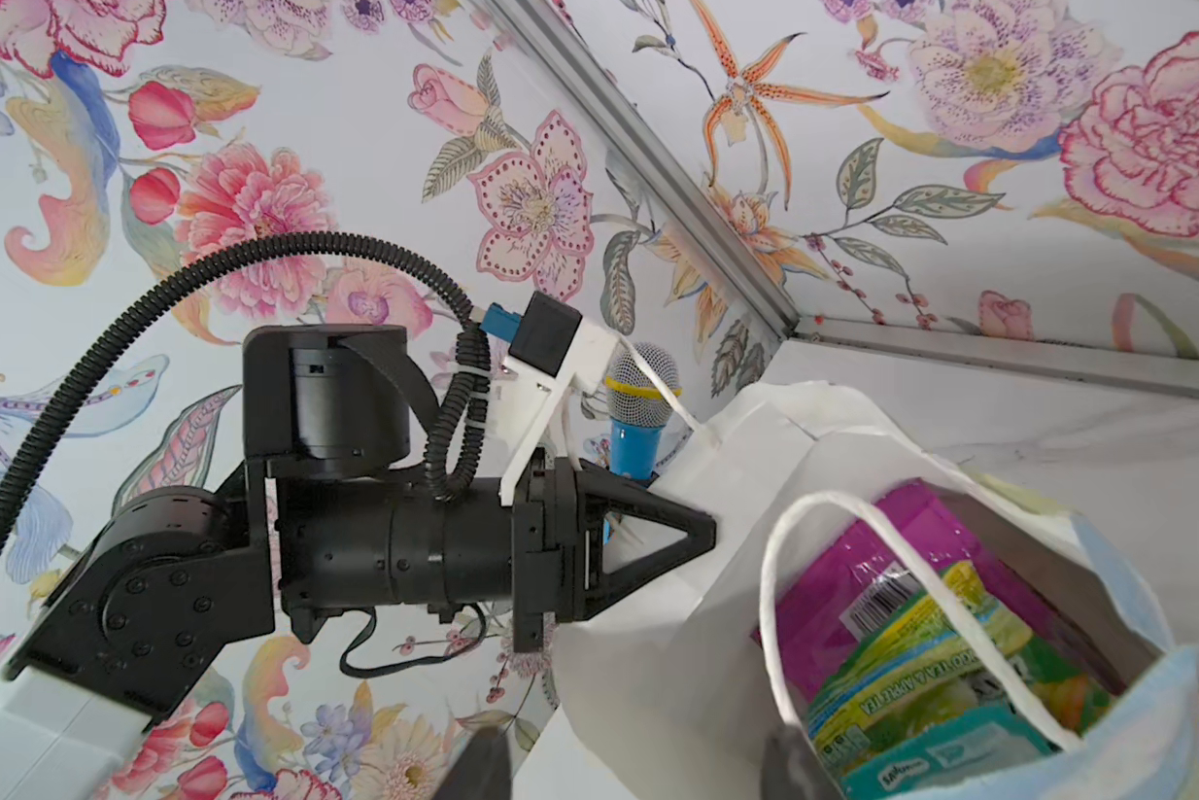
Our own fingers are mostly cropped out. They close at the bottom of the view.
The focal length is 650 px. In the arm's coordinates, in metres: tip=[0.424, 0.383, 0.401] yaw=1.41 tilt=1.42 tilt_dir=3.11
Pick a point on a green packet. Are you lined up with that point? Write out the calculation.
Green packet: at (986, 741)
Spot straight below the gripper: below the image
Offset right in the image ≈ 0.004 m
Offset up in the image ≈ 0.075 m
Image right, in the arm's axes = (cos(yaw), sin(yaw)) = (cos(1.41), sin(1.41)) = (0.160, 0.987)
Image up, in the arm's axes = (-sin(yaw), cos(yaw)) = (-0.987, 0.160)
Move = offset right * image right + offset up * image up = 0.004 * (0.160, 0.987) + 0.075 * (-0.987, 0.160) = (-0.073, 0.016) m
Target = tip + move = (0.424, 0.383) + (-0.073, 0.016) = (0.351, 0.399) m
Distance to move = sqrt((-0.073)^2 + 0.016^2) = 0.075 m
Lined up (within 0.02 m)? 0.075 >= 0.02, so no
